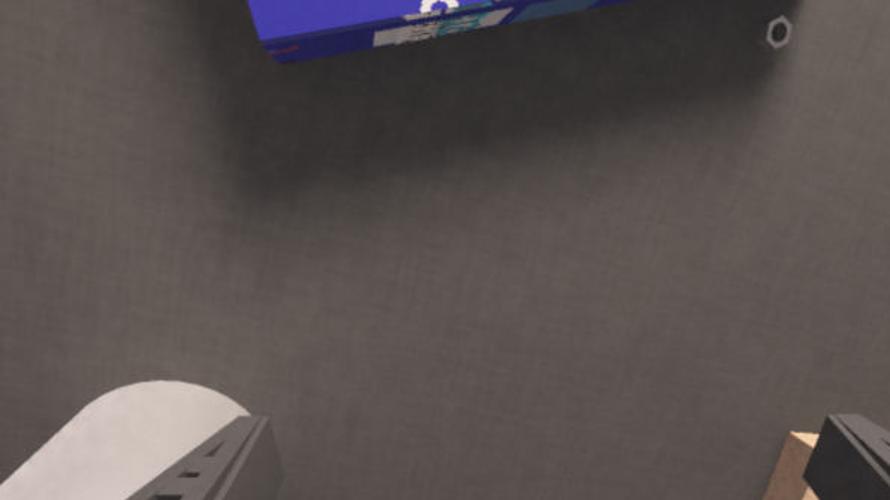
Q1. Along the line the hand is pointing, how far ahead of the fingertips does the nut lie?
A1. approximately 147 mm

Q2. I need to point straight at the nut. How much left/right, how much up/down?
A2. right 99 mm; up 67 mm

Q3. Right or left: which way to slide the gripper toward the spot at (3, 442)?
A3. left

